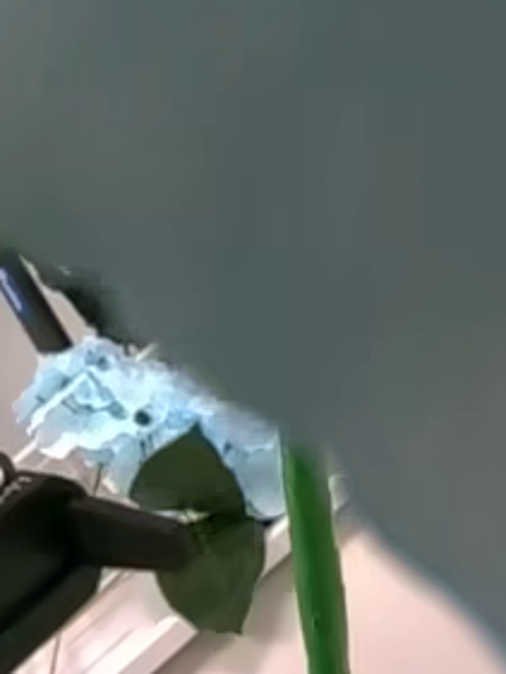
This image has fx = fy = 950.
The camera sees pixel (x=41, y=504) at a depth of 41.4 cm.
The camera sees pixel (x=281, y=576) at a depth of 74.3 cm.
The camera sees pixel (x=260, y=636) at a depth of 71.3 cm.
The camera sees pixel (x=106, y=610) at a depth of 84.5 cm.
